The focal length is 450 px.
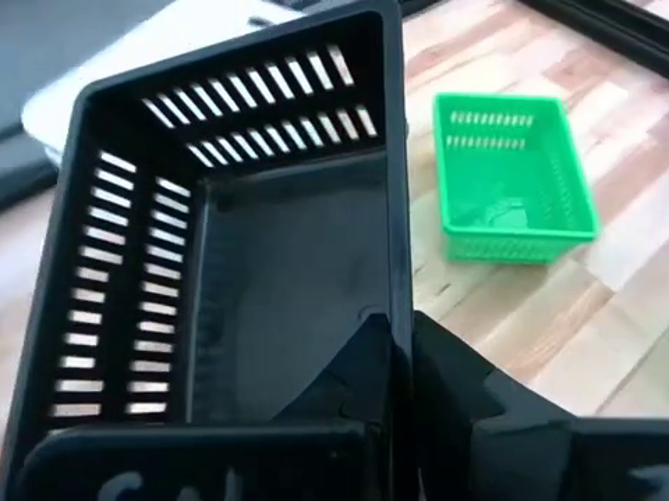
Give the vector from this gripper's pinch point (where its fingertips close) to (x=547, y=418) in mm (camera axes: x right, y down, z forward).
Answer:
(12, 1, -54)

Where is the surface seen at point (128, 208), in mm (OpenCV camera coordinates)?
(-75, -15, 167)

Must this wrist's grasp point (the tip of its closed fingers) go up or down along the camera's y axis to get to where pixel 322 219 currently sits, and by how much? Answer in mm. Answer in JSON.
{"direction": "up", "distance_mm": 32}

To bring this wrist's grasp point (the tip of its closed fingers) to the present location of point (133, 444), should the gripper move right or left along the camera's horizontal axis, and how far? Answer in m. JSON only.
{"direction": "left", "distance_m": 0.030}

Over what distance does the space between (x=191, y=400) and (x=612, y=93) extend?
572 mm

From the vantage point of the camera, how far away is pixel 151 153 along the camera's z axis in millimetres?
178

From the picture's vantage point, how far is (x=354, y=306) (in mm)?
159

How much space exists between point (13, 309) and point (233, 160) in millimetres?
298

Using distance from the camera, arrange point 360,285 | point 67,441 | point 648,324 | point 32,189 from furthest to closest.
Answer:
point 32,189 → point 648,324 → point 360,285 → point 67,441

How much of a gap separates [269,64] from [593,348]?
33.3cm

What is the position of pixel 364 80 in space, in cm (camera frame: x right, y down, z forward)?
(1.0, -5.7, 15.0)

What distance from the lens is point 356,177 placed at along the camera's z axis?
0.577 feet

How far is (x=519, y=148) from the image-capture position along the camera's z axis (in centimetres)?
43.5

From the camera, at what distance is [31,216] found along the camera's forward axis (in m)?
0.425

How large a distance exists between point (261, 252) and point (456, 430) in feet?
0.420

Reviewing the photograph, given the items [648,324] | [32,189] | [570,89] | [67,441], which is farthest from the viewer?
[570,89]

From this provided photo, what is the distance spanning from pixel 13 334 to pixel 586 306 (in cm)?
46.4

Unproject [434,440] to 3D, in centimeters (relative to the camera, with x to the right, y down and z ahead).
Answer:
(1.7, 3.2, 7.4)

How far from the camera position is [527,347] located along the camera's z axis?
0.349m

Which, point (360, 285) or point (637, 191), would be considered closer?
point (360, 285)

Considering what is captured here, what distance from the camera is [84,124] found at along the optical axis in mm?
158

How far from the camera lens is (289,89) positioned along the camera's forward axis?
157 mm

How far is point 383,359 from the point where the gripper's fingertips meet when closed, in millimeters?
31

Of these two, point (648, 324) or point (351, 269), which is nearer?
point (351, 269)

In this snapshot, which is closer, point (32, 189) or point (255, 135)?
point (255, 135)

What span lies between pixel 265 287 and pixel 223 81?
7.5 centimetres

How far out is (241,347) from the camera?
16.8 cm
